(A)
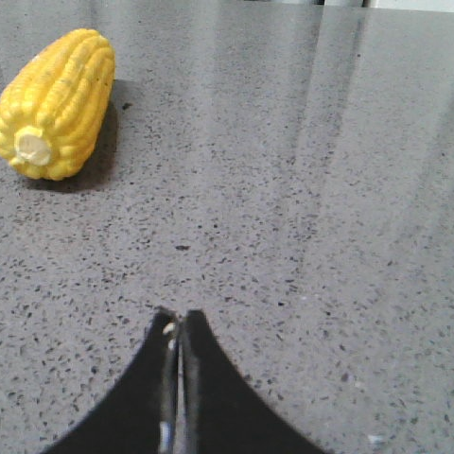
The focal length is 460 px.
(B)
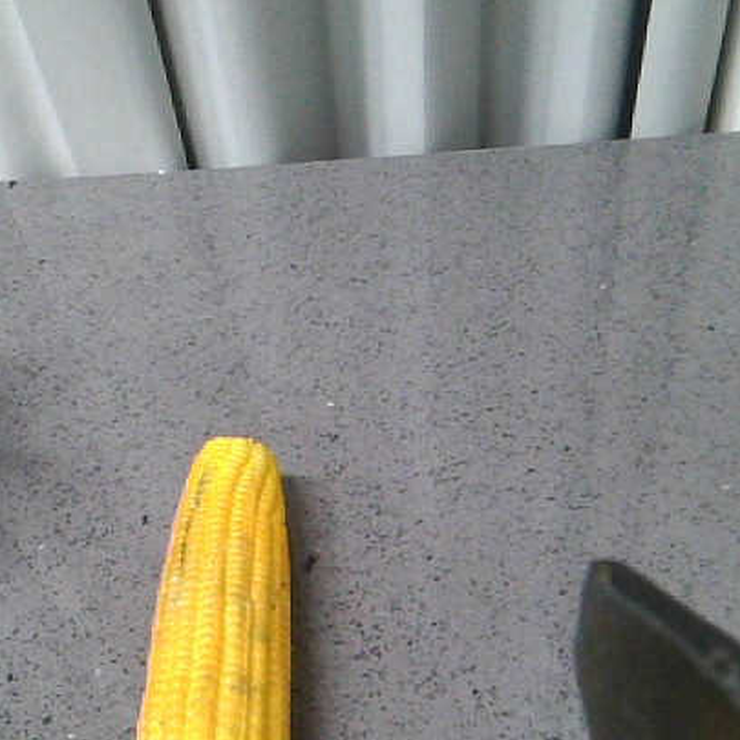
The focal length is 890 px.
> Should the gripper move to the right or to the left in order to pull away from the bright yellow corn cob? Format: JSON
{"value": "right"}
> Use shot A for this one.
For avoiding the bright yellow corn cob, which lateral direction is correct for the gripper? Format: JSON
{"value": "right"}
